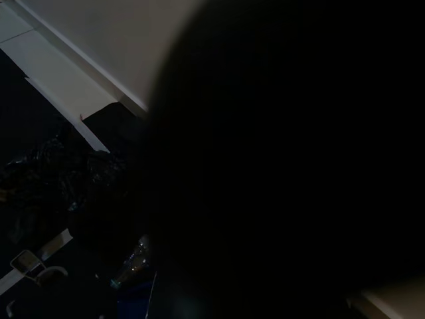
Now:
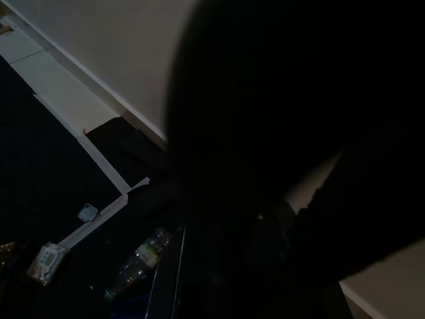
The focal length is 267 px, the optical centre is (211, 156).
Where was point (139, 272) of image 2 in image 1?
[144, 260]
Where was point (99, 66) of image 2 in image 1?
[94, 48]
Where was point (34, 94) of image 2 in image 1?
[26, 78]
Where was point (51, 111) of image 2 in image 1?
[45, 96]
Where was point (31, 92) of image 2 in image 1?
[23, 75]
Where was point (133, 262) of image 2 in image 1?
[138, 251]
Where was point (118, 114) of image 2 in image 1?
[116, 99]
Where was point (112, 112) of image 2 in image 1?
[109, 97]
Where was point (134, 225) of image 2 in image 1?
[136, 214]
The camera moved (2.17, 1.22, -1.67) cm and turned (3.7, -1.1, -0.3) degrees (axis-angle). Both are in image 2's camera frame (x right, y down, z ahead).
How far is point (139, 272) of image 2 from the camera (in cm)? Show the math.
Same point in image 1: (144, 260)
Lens distortion: small
Without the rotation = (144, 260) rotated by (-3.7, 1.1, 0.3) degrees = (147, 279)
Shift in x = 147 − 139 = 8 px, too small to triangulate
Depth ≈ 63.6 cm
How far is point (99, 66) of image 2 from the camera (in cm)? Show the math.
Same point in image 1: (94, 48)
Lens distortion: small
Without the rotation = (94, 48) rotated by (-3.7, 1.1, 0.3) degrees = (103, 68)
Shift in x = 103 − 99 = 4 px, too small to triangulate
Depth ≈ 85.6 cm
